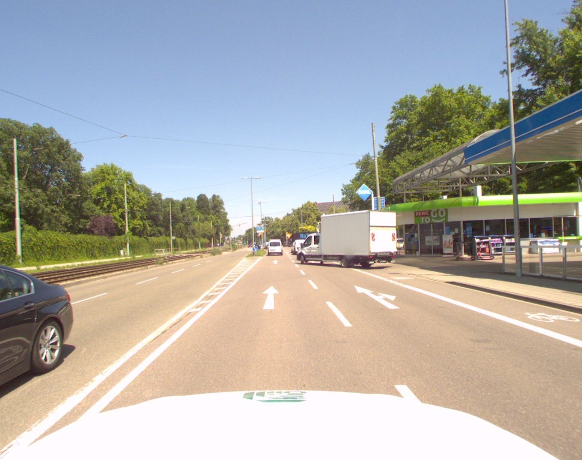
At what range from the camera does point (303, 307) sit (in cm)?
924

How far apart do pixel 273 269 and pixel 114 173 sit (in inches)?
1988

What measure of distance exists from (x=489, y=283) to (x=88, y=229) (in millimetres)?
49536

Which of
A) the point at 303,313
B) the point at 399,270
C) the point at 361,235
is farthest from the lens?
the point at 361,235

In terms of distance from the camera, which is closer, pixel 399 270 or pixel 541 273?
pixel 541 273

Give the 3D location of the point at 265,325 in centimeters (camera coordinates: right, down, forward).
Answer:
(-50, 176, 722)

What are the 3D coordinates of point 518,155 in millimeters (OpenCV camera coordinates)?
(9360, -3045, 17022)

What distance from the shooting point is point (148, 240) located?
217ft

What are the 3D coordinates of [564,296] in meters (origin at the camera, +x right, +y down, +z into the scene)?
(6.48, 1.58, 9.75)

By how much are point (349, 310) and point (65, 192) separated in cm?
5003

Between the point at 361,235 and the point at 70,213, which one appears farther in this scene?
the point at 70,213

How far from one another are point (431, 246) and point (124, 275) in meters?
23.0

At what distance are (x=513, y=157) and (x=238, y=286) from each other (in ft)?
42.4

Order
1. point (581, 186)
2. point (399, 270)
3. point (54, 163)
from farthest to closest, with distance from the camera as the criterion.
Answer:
point (54, 163) → point (581, 186) → point (399, 270)

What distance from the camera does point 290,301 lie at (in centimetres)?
1040

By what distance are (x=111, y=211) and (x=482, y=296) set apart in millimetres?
61922

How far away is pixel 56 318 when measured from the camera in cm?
494

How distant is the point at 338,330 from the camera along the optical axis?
687cm

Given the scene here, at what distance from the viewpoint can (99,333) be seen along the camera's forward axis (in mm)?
6817

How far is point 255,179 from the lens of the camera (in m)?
43.8

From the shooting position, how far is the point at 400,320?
7867 mm

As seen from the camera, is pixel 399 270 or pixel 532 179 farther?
pixel 532 179

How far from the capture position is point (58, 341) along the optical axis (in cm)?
485
